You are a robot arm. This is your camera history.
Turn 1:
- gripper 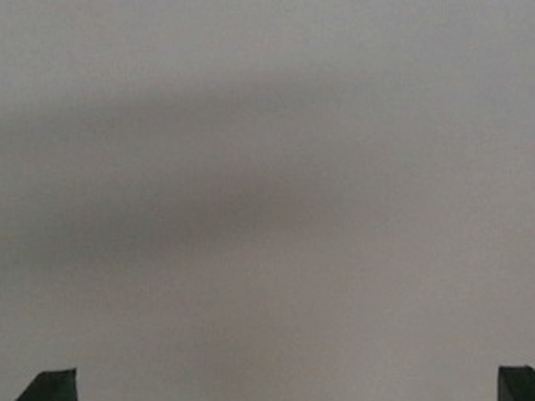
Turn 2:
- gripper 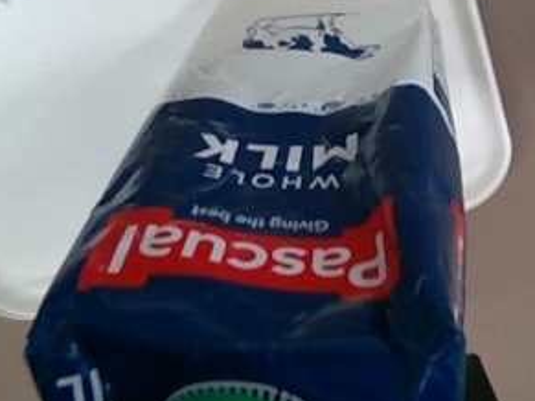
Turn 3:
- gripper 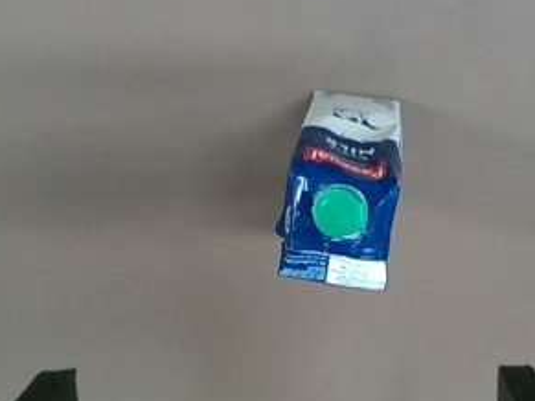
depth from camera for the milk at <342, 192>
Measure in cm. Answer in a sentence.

In this image, the depth of the milk at <342, 192> is roughly 44.0 cm.

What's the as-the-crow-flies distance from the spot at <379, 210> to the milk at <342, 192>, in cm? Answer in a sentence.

Measured point to point, the spot at <379, 210> and the milk at <342, 192> are 2.6 cm apart.

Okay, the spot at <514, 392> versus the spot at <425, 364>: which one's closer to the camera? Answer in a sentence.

Between the spot at <425, 364> and the spot at <514, 392>, the nearer to the camera turns out to be the spot at <514, 392>.

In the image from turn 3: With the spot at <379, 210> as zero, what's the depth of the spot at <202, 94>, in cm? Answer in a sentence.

With the spot at <379, 210> set to zero depth, the spot at <202, 94> sits at 18.3 cm.

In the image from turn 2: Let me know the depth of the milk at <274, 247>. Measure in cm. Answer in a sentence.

The z-distance from the camera to the milk at <274, 247> is 12.1 cm.

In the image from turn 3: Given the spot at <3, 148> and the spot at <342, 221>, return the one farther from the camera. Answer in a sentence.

Of the spot at <3, 148> and the spot at <342, 221>, the more remote from the camera is the spot at <3, 148>.

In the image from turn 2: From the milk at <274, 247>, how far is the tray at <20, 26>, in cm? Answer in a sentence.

The vector from the milk at <274, 247> to the tray at <20, 26> has a length of 24.9 cm.

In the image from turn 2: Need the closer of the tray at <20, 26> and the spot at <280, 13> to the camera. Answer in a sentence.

In the comparison between the tray at <20, 26> and the spot at <280, 13>, the closer to the camera is the spot at <280, 13>.

